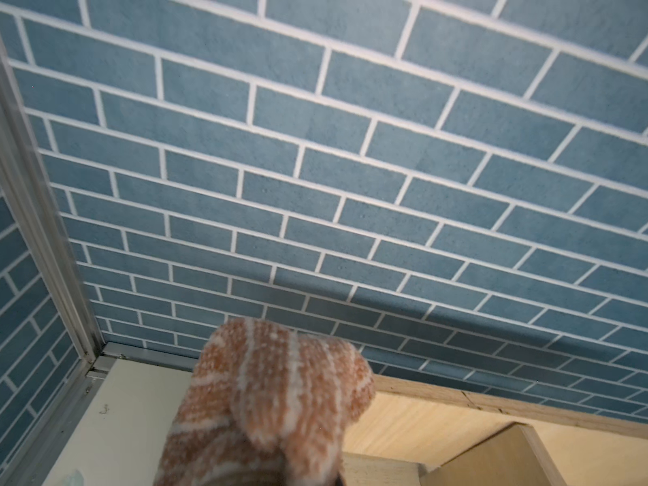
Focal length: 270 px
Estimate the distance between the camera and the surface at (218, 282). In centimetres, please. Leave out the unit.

41.0

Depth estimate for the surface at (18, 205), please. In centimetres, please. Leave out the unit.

29.3

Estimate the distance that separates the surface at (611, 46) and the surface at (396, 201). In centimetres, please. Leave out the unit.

19.8

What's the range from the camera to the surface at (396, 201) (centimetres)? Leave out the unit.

33.7

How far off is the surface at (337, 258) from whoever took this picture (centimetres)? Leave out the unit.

38.6

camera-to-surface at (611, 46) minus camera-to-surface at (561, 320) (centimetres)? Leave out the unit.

-18.8

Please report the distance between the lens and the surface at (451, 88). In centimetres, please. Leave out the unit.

27.4

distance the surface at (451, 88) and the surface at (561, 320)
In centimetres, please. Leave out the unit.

38.3

